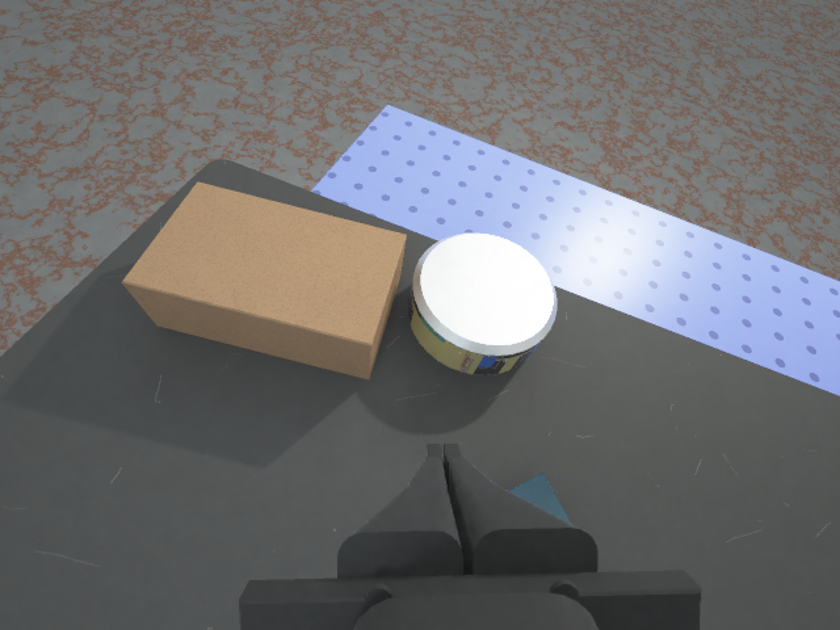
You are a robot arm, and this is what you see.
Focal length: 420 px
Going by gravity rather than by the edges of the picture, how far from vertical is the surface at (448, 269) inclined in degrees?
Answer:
90
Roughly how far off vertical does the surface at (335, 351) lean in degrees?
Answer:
0
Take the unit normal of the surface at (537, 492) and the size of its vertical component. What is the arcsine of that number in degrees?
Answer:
90
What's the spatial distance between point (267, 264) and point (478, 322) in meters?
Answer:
0.114
